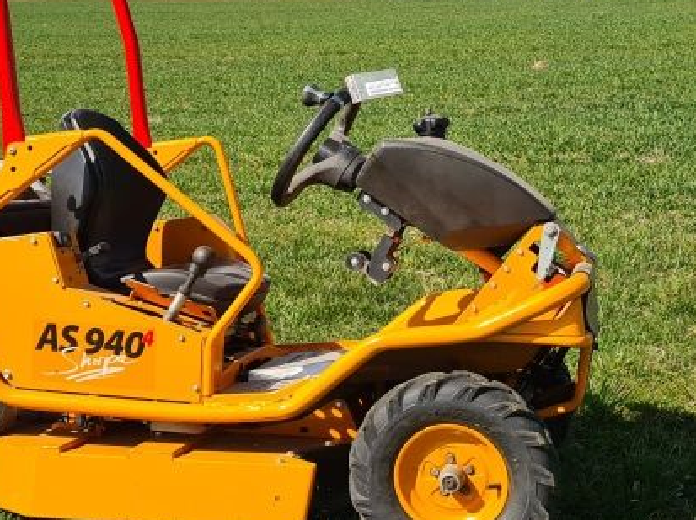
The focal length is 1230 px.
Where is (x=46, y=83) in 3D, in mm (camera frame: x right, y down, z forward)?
(-5224, -3067, 20881)

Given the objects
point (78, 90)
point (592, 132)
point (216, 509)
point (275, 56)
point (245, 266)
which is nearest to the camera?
point (216, 509)

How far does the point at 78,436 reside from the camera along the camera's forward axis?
15.2ft

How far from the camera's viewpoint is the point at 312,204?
34.4 feet

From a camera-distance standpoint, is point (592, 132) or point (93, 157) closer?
point (93, 157)

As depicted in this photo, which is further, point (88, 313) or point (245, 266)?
point (245, 266)

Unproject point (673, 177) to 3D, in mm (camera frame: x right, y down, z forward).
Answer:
(2781, -712, 10867)

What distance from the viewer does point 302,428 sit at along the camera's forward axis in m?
4.80

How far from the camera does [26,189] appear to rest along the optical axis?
455cm

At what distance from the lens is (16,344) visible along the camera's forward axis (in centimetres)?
450

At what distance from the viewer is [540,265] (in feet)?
14.4

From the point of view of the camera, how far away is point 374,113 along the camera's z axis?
15705 millimetres

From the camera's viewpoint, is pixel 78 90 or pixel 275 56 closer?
pixel 78 90

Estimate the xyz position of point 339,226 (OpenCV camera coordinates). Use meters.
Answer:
(-0.07, -0.26, 9.62)

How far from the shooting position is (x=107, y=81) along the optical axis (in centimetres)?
2158

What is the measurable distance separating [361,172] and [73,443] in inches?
58.5

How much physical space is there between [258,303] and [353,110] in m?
1.22

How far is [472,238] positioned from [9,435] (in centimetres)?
193

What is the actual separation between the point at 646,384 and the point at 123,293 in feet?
9.25

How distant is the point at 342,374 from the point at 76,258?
113cm

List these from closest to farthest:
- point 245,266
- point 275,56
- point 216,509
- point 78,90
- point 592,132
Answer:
point 216,509 → point 245,266 → point 592,132 → point 78,90 → point 275,56

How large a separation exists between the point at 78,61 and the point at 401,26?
16.3 metres

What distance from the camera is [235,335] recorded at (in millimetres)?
5255
